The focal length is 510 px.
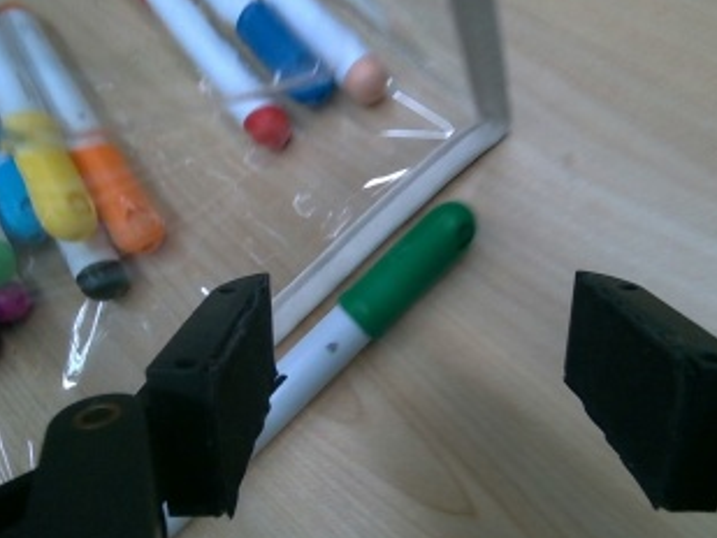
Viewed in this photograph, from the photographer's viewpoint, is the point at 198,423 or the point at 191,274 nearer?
the point at 198,423

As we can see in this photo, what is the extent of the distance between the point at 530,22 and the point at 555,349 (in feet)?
0.373

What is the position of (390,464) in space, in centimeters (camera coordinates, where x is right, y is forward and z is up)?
(0.9, 14.2, -5.5)

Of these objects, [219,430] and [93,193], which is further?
[93,193]

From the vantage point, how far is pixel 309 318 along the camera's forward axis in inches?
6.11

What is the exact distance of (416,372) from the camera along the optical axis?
0.485 ft

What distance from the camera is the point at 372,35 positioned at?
0.186m

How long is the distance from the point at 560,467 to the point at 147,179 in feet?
0.547

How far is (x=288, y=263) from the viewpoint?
166 mm

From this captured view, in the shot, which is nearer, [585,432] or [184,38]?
[585,432]

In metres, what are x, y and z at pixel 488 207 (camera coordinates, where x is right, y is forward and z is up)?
(0.041, 0.157, 0.019)

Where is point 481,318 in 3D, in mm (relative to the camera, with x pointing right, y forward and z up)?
(36, 148, -15)

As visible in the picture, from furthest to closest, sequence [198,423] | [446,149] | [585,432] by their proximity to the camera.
[446,149]
[585,432]
[198,423]

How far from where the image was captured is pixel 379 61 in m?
0.177

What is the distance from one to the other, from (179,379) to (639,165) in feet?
0.476

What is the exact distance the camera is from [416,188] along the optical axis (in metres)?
0.158

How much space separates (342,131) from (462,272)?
66mm

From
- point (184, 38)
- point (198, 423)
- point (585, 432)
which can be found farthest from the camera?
point (184, 38)

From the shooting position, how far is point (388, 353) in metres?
0.151

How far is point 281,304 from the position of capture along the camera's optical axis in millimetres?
156

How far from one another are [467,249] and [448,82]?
6.1 cm

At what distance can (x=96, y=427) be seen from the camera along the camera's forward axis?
65 mm

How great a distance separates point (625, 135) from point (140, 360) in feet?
0.562
